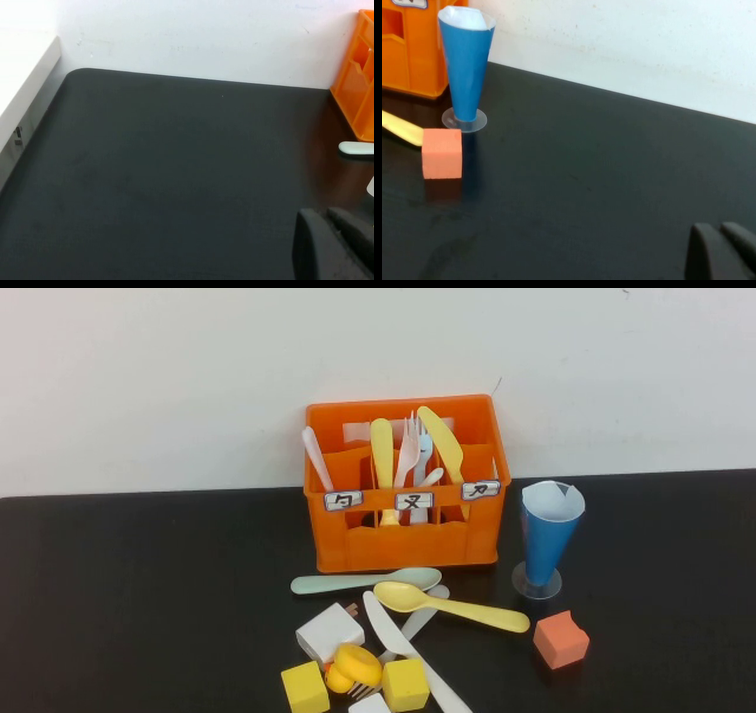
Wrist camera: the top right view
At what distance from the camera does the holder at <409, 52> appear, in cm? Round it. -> ~44 cm.
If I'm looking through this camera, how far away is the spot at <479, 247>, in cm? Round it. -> ~33 cm.
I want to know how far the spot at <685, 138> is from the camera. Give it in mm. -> ~540 mm.
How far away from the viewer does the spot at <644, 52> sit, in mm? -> ~561 mm.
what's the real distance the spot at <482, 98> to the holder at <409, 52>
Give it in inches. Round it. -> ~4 in.
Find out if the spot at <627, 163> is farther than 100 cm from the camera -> No.
